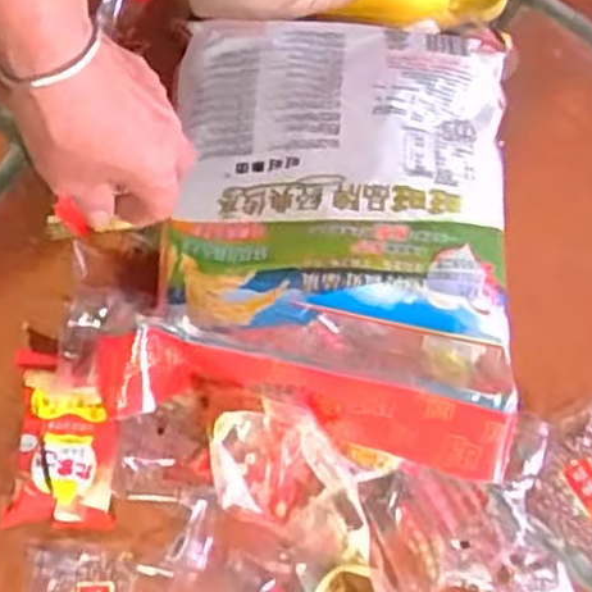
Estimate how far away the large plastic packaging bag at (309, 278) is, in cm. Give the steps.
Endpoints: (355, 24), (358, 446)
Physical size ≈ 27.9 cm
Apparent size = √((358 - 355)² + (446 - 24)²) = 422 px
Focal length ≈ 850 px
Distance = focal length × physical size / apparent size = 850 × 27.9 / 422 = 56.2 cm
